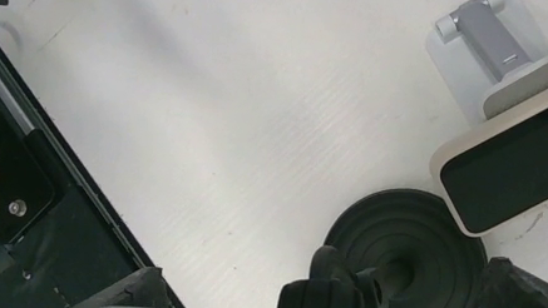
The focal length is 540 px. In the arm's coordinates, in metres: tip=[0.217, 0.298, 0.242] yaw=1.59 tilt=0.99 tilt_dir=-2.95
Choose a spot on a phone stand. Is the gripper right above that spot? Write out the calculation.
Phone stand: at (494, 59)
Spot straight below the gripper: (411, 261)
Offset right in the picture: about 0.054 m
Offset up in the picture: about 0.118 m
Picture right, in the arm's axes = (cos(yaw), sin(yaw)) = (cos(1.59), sin(1.59)) = (-0.019, 1.000)
Picture up, in the arm's axes = (-sin(yaw), cos(yaw)) = (-1.000, -0.019)
Move = offset right * picture right + offset up * picture up = 0.054 * (-0.019, 1.000) + 0.118 * (-1.000, -0.019) = (-0.119, 0.052) m
New position = tip + move = (0.217, 0.298) + (-0.119, 0.052) = (0.098, 0.350) m
Distance to move = sqrt((-0.119)^2 + 0.052^2) = 0.130 m
Lined up (within 0.02 m)? 0.130 >= 0.02, so no
